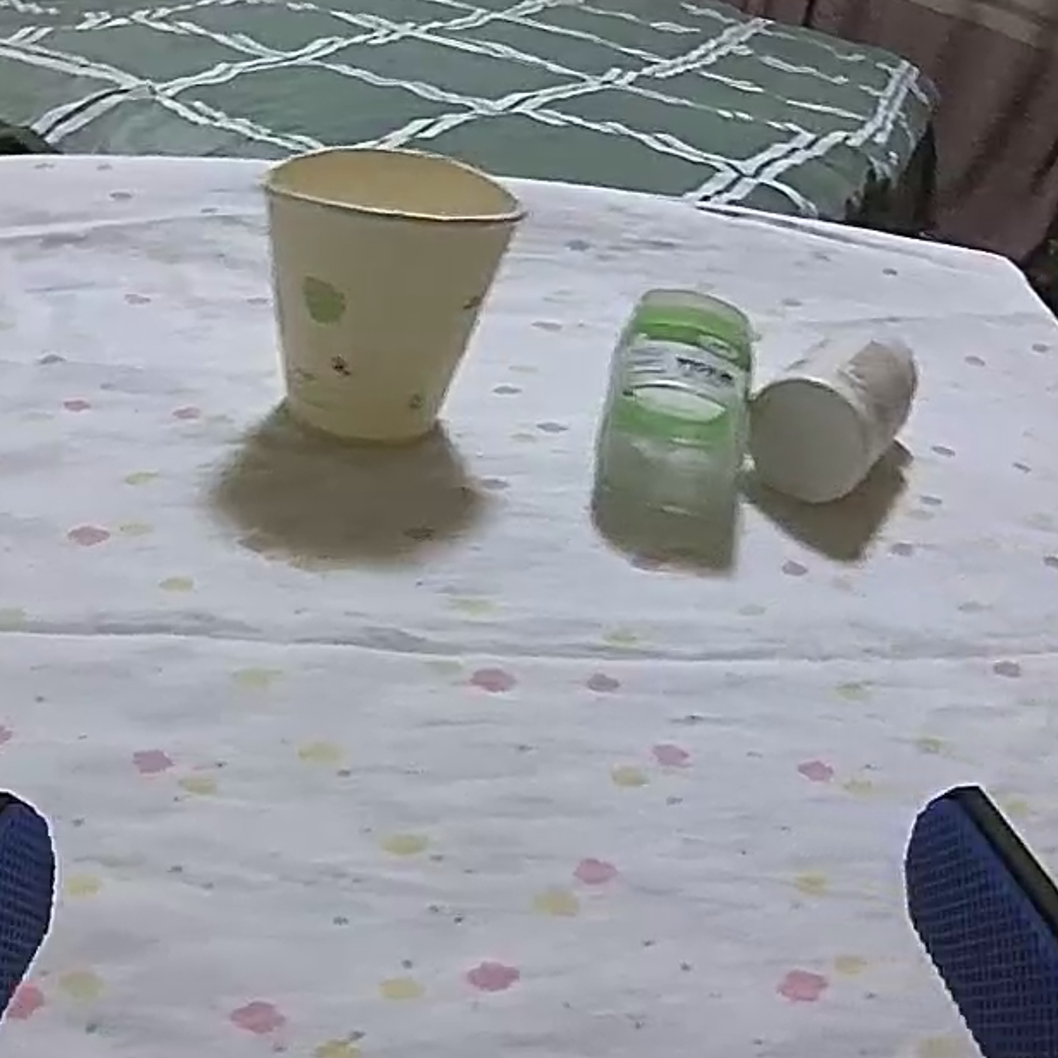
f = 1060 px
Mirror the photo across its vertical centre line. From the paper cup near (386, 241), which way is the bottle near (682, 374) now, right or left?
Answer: left
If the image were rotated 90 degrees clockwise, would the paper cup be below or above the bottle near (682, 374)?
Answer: above
